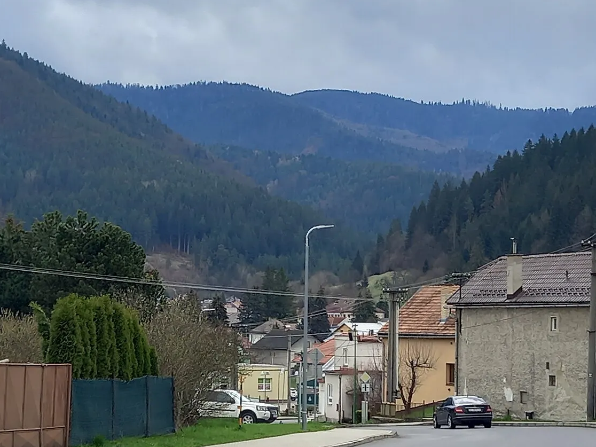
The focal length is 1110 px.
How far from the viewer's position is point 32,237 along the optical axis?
6287cm

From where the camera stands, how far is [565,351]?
61.7 m

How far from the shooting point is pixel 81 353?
94.6 ft

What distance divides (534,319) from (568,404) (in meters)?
5.23

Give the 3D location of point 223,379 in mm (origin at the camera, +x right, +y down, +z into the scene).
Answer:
(-2914, 6128, 43346)

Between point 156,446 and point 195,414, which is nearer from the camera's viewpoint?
point 156,446

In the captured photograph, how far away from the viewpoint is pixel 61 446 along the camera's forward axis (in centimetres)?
2615

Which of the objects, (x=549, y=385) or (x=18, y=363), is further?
(x=549, y=385)

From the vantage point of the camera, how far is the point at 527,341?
63651 millimetres

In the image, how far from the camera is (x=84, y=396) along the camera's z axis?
89.7 feet

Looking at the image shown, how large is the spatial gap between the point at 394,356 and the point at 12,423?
3991cm

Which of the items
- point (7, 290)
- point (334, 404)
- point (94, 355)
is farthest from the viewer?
point (334, 404)

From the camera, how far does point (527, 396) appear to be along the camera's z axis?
63.6 m

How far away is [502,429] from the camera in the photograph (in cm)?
4521

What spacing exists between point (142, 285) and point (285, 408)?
24.5 meters

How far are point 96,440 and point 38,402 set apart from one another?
239cm

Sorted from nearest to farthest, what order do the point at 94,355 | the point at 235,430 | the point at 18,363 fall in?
1. the point at 18,363
2. the point at 94,355
3. the point at 235,430

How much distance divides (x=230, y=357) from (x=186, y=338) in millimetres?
7232

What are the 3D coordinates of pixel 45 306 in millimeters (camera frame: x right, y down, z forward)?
(-13155, 4283, 57258)

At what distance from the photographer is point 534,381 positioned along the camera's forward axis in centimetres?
6311

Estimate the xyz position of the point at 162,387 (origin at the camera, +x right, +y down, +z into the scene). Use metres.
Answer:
(-4.08, 4.96, 33.26)

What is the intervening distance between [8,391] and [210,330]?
767 inches

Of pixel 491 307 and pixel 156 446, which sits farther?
pixel 491 307
